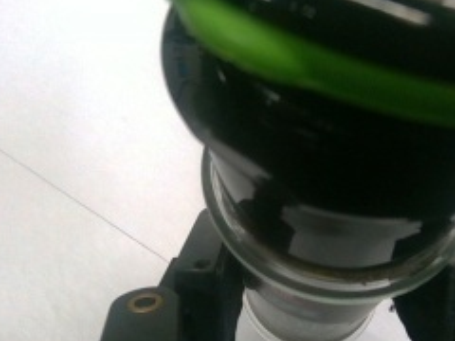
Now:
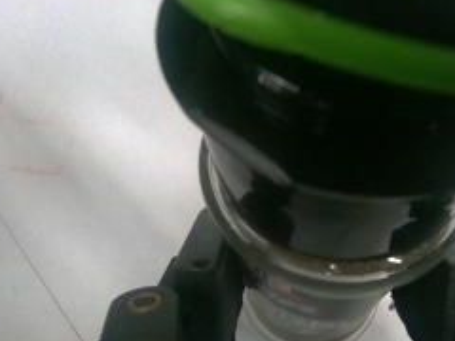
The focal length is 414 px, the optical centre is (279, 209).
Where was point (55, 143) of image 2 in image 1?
out of view
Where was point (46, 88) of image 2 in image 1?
out of view
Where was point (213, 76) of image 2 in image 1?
on the gripper
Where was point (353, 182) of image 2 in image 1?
on the gripper
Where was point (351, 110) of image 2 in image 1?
on the gripper
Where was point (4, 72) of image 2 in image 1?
out of view
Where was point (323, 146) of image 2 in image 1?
on the gripper
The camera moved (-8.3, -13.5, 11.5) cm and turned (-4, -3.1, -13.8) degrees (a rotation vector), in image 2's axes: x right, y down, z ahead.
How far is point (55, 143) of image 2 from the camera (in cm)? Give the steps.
Same point in image 1: out of view, so can't triangulate
Estimated depth ≈ 15.8 cm
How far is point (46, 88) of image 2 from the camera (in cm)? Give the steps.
Same point in image 1: out of view, so can't triangulate
Estimated depth ≈ 17.1 cm
